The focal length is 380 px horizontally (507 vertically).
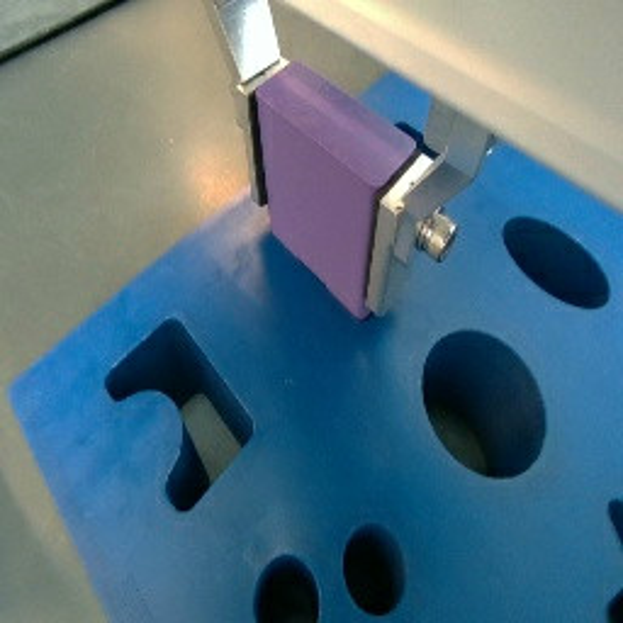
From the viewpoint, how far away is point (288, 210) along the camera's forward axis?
0.144 metres

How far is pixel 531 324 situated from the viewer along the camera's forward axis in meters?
0.147

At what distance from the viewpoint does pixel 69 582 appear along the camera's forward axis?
0.490 feet

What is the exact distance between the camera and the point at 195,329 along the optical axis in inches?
5.69

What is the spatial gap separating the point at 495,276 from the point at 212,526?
0.428ft

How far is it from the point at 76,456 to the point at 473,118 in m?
0.134

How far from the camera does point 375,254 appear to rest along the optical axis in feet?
0.386

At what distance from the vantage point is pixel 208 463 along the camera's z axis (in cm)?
17.2

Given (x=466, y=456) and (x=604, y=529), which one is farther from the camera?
(x=466, y=456)

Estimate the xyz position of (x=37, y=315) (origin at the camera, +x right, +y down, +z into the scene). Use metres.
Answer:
(-0.145, 0.002, 0.205)

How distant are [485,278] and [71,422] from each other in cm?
16.2

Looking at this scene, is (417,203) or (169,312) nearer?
(417,203)

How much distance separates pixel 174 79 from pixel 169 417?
0.248 m

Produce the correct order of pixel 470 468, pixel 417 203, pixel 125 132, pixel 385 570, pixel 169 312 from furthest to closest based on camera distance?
pixel 125 132
pixel 470 468
pixel 169 312
pixel 385 570
pixel 417 203

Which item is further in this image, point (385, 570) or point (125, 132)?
point (125, 132)

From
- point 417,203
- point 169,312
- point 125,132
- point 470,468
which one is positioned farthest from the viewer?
point 125,132

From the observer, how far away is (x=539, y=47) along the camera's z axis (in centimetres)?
6.2

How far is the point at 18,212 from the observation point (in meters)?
0.238

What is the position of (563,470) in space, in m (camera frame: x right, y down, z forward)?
(0.084, 0.039, 0.123)

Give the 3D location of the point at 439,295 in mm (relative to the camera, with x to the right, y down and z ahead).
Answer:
(54, -5, 153)

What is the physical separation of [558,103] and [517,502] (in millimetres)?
94

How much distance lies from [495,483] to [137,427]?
118mm

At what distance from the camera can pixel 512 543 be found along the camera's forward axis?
0.370 feet
